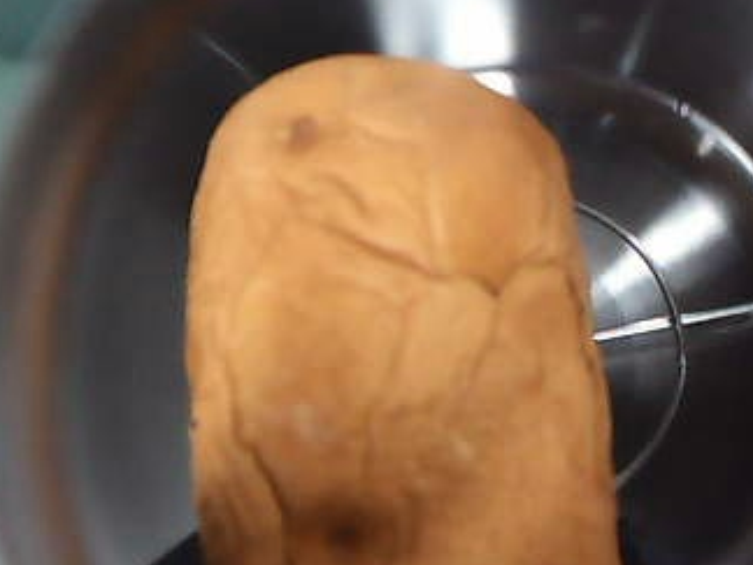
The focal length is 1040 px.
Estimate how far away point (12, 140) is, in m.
0.14
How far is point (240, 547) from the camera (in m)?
0.10
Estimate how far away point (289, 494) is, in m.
0.10
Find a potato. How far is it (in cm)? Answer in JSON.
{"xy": [398, 477], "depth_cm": 9.9}
